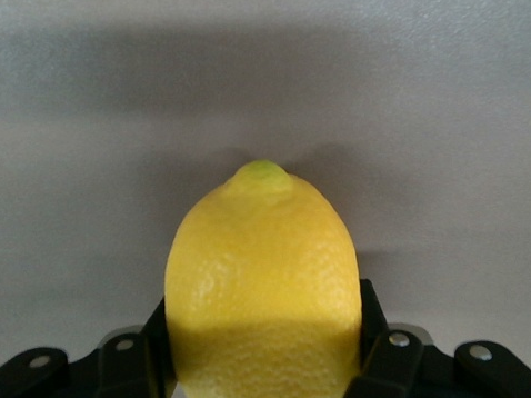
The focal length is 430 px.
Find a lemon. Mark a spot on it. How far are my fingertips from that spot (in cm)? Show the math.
Where the fingertips would meet: at (272, 298), depth ≈ 16.4 cm
Lemon: at (264, 306), depth ≈ 11.0 cm
Ahead = object depth - fingertip depth = 11.0 - 16.4 = -5.4 cm
Right of the fingertips ≈ 0.2 cm
Down from the fingertips ≈ -1.8 cm
Total distance = sqrt(ahead^2 + right^2 + down^2) = sqrt((-5.4)^2 + 0.2^2 + (-1.8)^2) = 5.7 cm
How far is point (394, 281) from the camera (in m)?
0.172
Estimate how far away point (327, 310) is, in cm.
11.4
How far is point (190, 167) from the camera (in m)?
0.161
